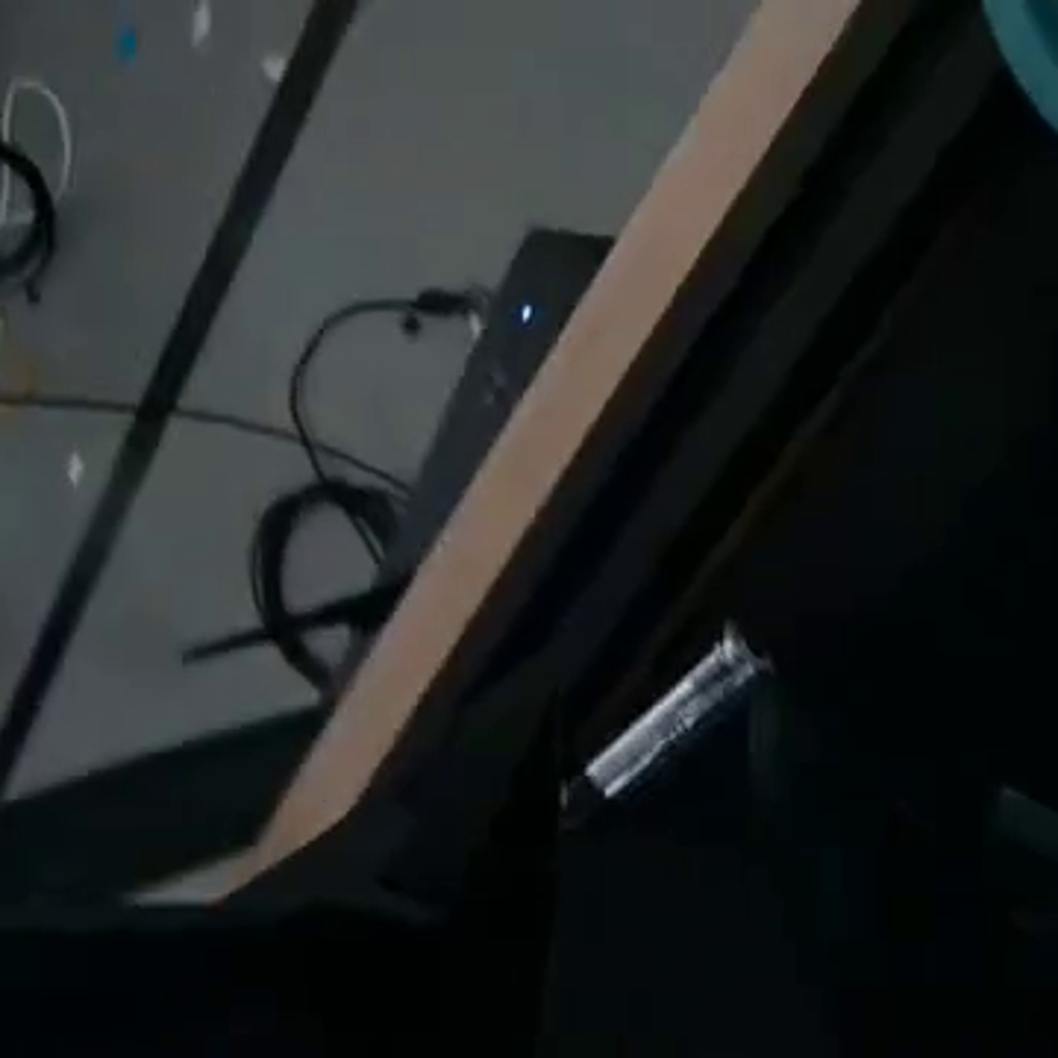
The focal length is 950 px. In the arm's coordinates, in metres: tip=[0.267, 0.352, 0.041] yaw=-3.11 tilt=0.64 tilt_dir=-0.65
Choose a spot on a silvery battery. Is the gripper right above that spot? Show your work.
Silvery battery: at (668, 721)
Where the gripper would land: (737, 679)
Offset right in the picture ~ -0.011 m
Offset up in the picture ~ -0.007 m
Picture right, in the arm's axes = (cos(yaw), sin(yaw)) = (cos(-3.11), sin(-3.11)) = (-1.000, -0.032)
Picture up, in the arm's axes = (-sin(yaw), cos(yaw)) = (0.032, -1.000)
Move = offset right * picture right + offset up * picture up = -0.011 * (-1.000, -0.032) + (-0.007) * (0.032, -1.000) = (0.011, 0.007) m
Target = tip + move = (0.267, 0.352) + (0.011, 0.007) = (0.278, 0.359) m
Distance to move = sqrt(0.011**2 + 0.007**2) = 0.013 m
Lined up (within 0.02 m)? 0.013 < 0.02, so yes
